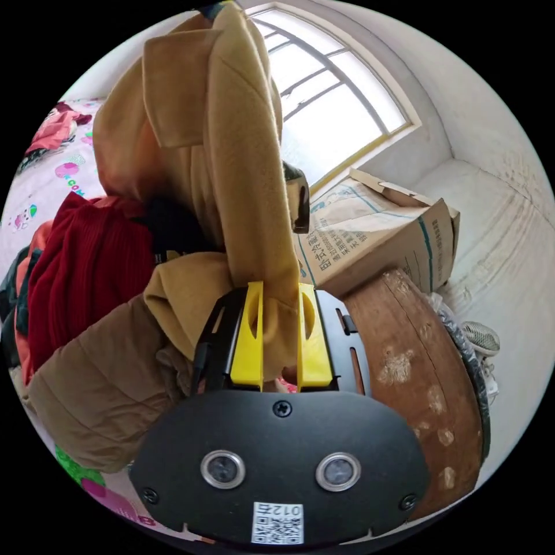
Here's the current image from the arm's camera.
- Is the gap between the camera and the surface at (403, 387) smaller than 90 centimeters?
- yes
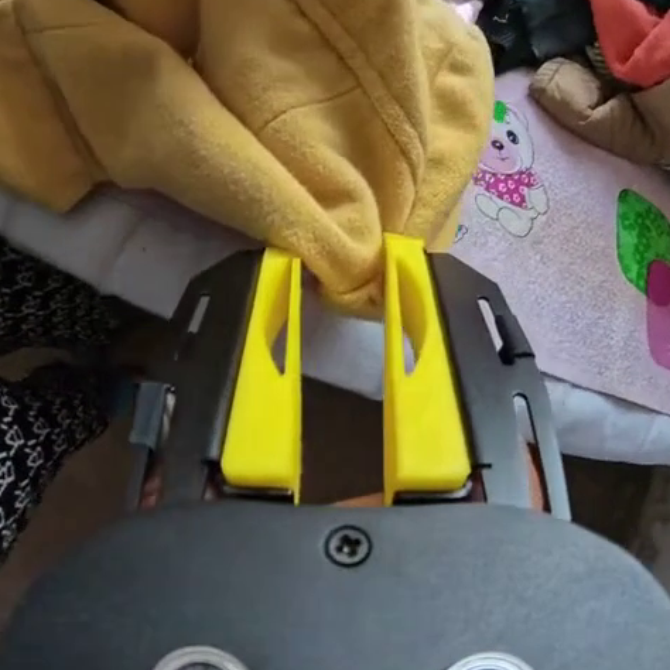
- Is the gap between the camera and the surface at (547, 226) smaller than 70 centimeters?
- yes
